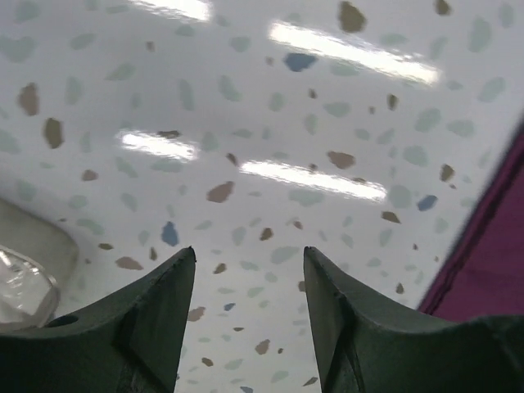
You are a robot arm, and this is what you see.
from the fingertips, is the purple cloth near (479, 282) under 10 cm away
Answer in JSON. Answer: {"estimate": false}
